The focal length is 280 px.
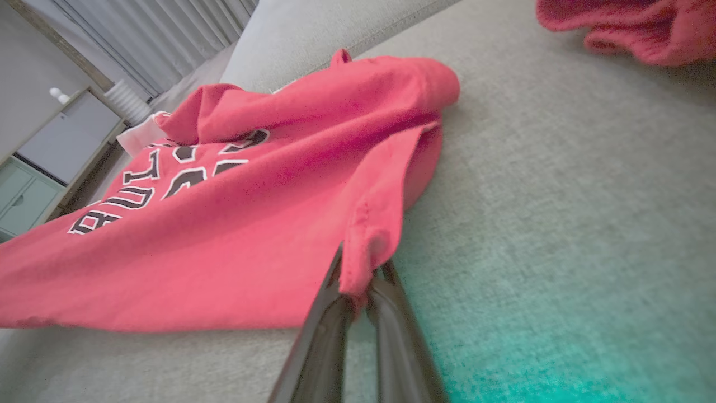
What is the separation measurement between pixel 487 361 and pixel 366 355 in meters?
0.036

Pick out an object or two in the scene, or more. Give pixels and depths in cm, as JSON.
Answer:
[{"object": "garment", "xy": [223, 235], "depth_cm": 14.3}]

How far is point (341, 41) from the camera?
0.399 metres

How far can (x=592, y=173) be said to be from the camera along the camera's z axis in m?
0.091

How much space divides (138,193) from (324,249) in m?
0.201

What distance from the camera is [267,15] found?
0.667m

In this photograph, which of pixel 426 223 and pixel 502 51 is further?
pixel 502 51

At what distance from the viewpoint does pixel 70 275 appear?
0.151 metres

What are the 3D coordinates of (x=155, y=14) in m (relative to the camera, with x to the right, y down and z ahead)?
(-2.065, -2.123, 2.679)

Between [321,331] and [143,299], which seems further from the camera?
[143,299]

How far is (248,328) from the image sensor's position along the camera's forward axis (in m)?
0.112

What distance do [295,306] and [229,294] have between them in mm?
36

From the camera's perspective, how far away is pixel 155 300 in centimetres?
13.0

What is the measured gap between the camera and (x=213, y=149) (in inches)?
8.11

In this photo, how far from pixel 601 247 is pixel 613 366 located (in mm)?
32

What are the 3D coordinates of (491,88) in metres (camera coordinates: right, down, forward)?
(0.066, -0.067, 0.136)

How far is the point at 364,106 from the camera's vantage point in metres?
0.152

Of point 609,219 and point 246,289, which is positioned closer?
point 609,219
